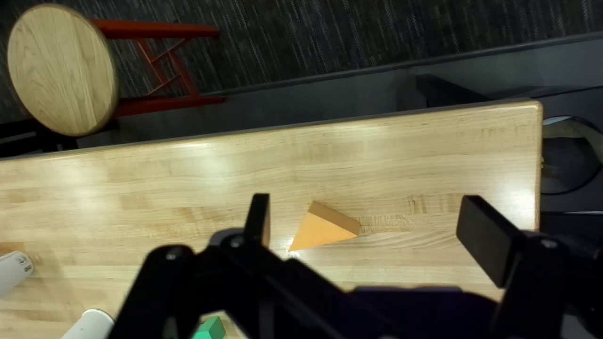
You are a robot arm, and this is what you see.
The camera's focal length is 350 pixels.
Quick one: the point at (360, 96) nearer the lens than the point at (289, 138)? No
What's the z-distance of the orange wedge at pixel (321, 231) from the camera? 39.8 centimetres
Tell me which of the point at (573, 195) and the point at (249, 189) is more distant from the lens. The point at (573, 195)
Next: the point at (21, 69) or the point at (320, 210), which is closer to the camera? The point at (320, 210)
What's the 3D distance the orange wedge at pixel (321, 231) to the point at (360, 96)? 82.1 centimetres
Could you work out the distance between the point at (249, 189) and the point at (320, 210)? 9.7 centimetres
